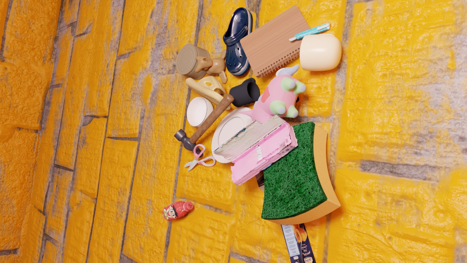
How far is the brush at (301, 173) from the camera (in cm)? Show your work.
Opposite edges: (300, 123), (300, 223)
True size across the view ≈ 27.2 cm
Size in pixels = 223 - 123 = 100 px
Focal length ≈ 330 px
Distance = focal length × true size / size in pixels = 330 × 27.2 / 100 = 89.8 cm
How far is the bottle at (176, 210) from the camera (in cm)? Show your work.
Opposite edges: (162, 215), (193, 204)
True size across the view ≈ 12.4 cm
Size in pixels = √((193 - 162)² + (215 - 204)²) = 33 px
Distance = focal length × true size / size in pixels = 330 × 12.4 / 33 = 124.0 cm
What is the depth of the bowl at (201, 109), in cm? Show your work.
Opposite edges: (208, 99), (188, 122)
True size across the view ≈ 11.2 cm
Size in pixels = √((208 - 188)² + (122 - 99)²) = 30 px
Distance = focal length × true size / size in pixels = 330 × 11.2 / 30 = 123.2 cm
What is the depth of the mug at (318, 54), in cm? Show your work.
Opposite edges: (299, 51), (341, 51)
True size across the view ≈ 11.8 cm
Size in pixels = 341 - 299 = 42 px
Distance = focal length × true size / size in pixels = 330 × 11.8 / 42 = 92.7 cm
